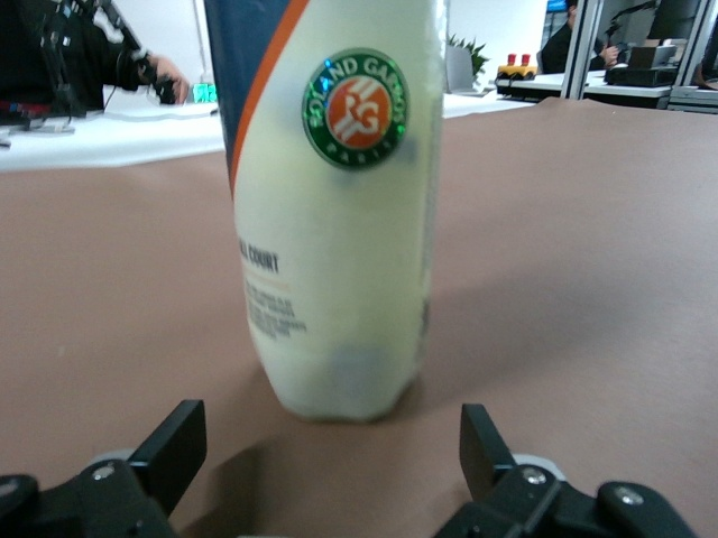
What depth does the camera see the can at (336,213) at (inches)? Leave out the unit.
5.0
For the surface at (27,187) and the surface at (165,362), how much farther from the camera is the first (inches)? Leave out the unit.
9.7
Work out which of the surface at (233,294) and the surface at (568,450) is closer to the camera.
surface at (568,450)
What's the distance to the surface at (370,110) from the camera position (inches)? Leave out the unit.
4.5
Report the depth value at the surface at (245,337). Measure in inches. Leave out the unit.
8.7
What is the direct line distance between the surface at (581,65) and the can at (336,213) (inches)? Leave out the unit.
46.0
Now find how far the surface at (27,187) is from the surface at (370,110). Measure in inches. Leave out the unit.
19.2
